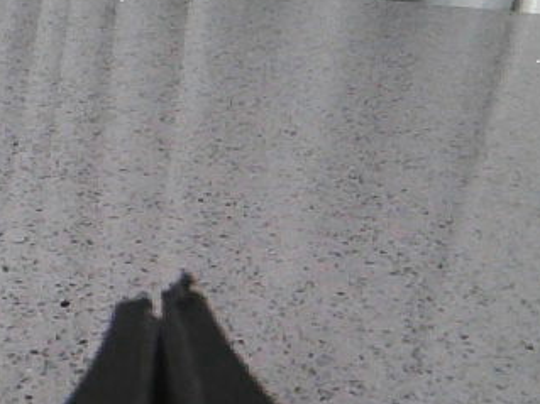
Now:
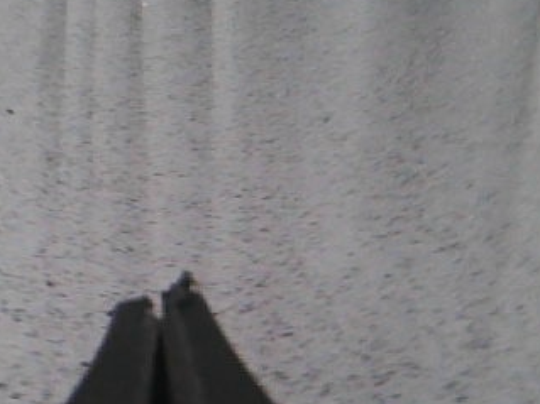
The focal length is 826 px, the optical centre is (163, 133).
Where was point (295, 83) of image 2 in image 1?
[264, 94]
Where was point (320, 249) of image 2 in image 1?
[276, 260]
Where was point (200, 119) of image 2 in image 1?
[168, 119]
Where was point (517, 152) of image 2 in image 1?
[473, 185]
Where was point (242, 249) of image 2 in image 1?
[200, 252]
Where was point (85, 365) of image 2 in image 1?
[33, 353]
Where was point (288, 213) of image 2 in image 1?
[248, 222]
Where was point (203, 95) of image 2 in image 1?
[174, 96]
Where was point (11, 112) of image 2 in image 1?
out of view
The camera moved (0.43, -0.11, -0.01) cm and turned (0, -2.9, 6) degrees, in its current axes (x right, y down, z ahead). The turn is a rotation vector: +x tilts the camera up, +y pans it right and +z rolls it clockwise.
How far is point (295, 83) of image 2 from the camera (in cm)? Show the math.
Same point in image 1: (264, 94)
Lens distortion: small
Without the rotation = (264, 94) rotated by (0, 2.9, -6) degrees = (302, 81)
Shift in x = 302 - 295 = 7 px, too small to triangulate
Depth ≈ 44.0 cm
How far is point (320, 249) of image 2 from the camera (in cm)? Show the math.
Same point in image 1: (276, 260)
Lens distortion: small
Without the rotation = (276, 260) rotated by (0, 2.9, -6) degrees = (332, 246)
Shift in x = 332 - 320 = 12 px
Pixels from centre = 332 - 163 = 169 px
Depth = (focal length × move right - pixels from centre × move ahead) / shift = (826 × 0.43 - 169 × (-0.01)) / 12 = (355.18 - (-1.69)) / 12 = 356.87 / 12 = 29.7 cm
